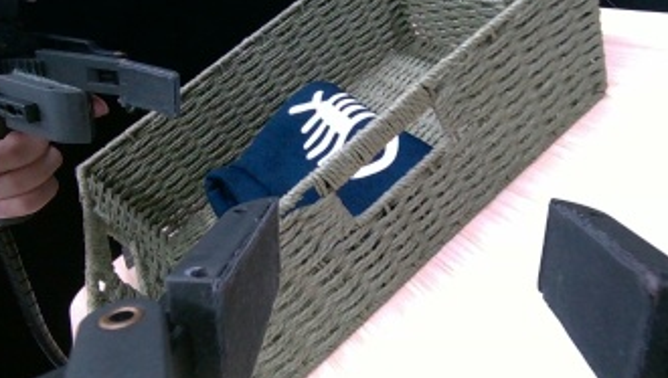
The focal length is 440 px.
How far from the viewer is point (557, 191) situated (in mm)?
301

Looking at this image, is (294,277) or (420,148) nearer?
(294,277)

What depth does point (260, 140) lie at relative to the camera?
1.431ft

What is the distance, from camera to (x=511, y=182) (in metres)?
0.33

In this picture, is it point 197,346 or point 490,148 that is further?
point 490,148

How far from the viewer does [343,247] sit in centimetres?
27.1

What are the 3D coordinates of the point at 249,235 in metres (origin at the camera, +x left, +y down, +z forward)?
(0.013, 0.008, 0.072)

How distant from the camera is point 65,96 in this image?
0.19 metres

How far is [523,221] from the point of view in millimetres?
299

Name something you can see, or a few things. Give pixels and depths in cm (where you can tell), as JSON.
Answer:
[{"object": "cloth", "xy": [330, 138]}, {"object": "basket", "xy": [505, 63], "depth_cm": 27.9}]

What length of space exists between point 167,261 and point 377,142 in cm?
27.5

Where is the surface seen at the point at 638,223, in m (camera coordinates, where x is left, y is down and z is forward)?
(-0.189, 0.021, 0.258)

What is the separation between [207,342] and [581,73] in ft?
1.11

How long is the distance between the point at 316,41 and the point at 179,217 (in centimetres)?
24.1

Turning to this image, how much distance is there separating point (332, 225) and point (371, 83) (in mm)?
290

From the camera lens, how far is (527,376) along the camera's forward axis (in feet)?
0.76

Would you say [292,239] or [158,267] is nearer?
[292,239]

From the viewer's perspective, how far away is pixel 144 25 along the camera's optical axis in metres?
0.72
